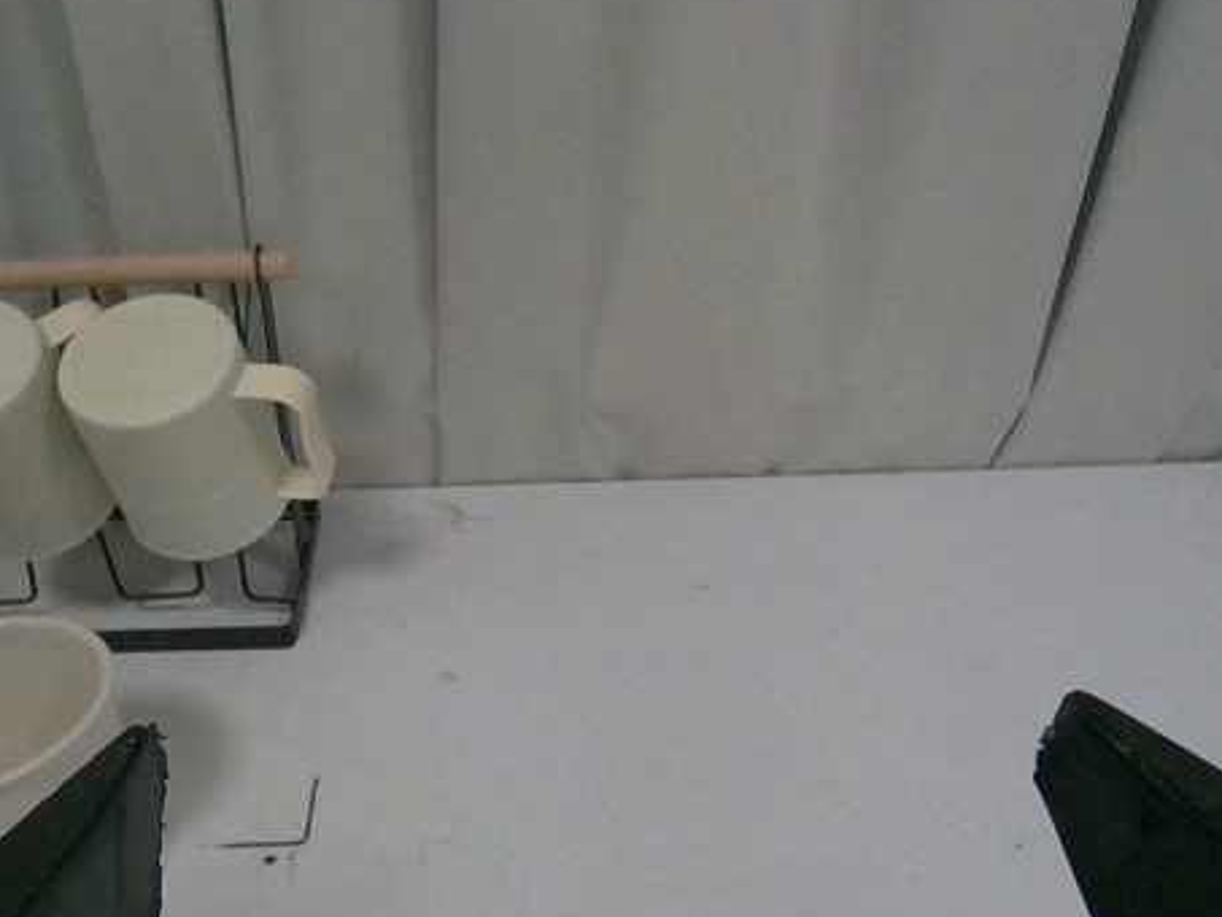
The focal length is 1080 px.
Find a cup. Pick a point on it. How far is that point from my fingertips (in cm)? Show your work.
Where the fingertips would meet: at (557, 731), depth ≈ 10.0 cm
Cup: at (163, 395), depth ≈ 42.9 cm
Ahead = object depth - fingertip depth = 42.9 - 10.0 = 32.9 cm
Right of the fingertips ≈ -13.2 cm
Down from the fingertips ≈ -6.1 cm
Total distance = √(ahead² + right² + down²) = √(32.9² + (-13.2)² + (-6.1)²) = 36.0 cm
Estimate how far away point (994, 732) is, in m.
0.47
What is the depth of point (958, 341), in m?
0.59
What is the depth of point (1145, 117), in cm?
51.5
